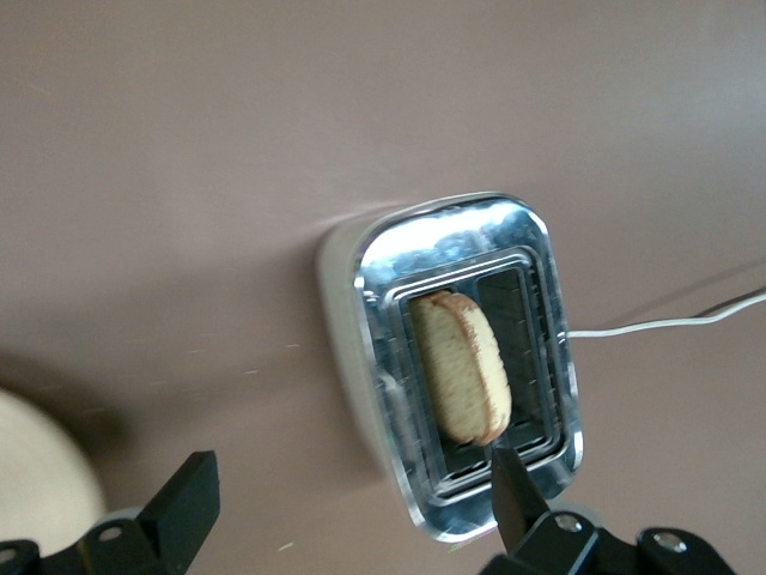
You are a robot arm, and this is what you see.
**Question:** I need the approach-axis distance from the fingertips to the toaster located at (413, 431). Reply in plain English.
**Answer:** Moving straight along its axis, the tool tip reaches the level of the toaster located at (413, 431) after 14.7 centimetres.

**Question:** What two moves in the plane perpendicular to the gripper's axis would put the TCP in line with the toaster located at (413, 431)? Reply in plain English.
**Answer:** The in-plane displacement from the gripper axis to the toaster located at (413, 431) amounts to 3.1 centimetres to the right and 5.5 centimetres down.

